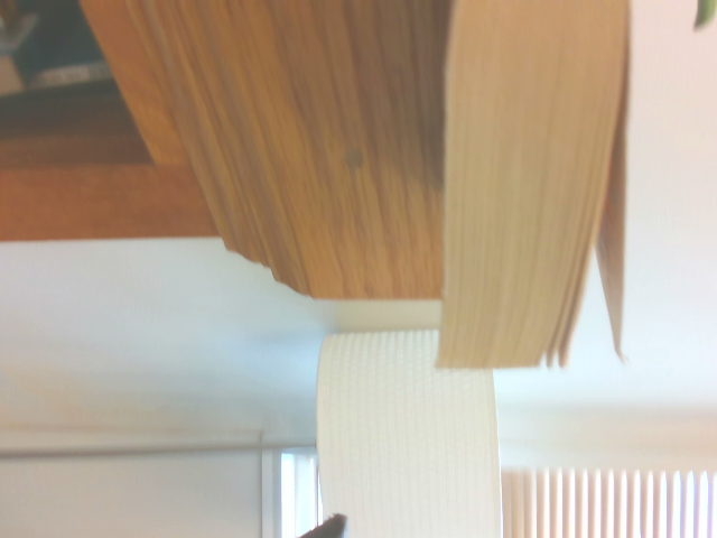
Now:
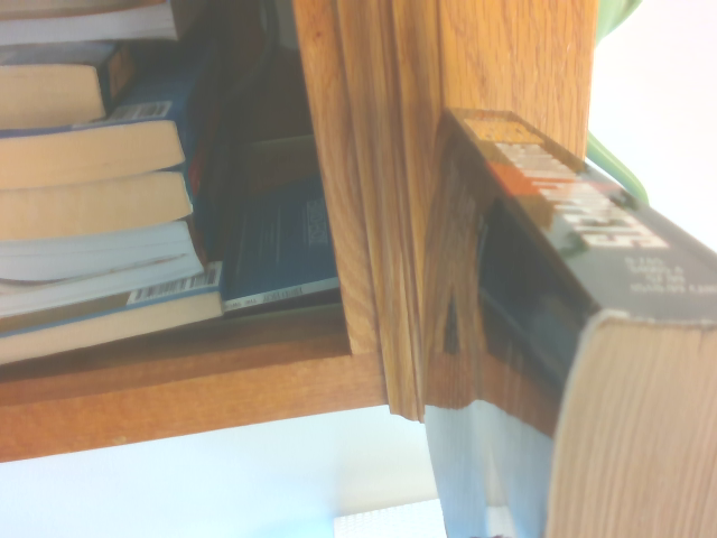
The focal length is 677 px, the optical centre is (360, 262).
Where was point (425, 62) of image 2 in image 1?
out of view
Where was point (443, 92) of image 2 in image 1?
out of view
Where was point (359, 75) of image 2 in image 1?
out of view
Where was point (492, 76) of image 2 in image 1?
out of view
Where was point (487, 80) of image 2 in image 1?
out of view
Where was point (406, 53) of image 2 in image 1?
out of view
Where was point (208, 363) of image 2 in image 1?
out of view
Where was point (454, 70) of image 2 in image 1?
out of view
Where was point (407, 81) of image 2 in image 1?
out of view
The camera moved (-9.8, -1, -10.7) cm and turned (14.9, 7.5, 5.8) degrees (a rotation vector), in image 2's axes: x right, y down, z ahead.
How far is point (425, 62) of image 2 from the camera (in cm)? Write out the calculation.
In image 1: out of view, so can't triangulate
Estimated depth ≈ 23.7 cm
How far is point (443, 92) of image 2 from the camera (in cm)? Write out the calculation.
In image 1: out of view, so can't triangulate
Estimated depth ≈ 24.2 cm
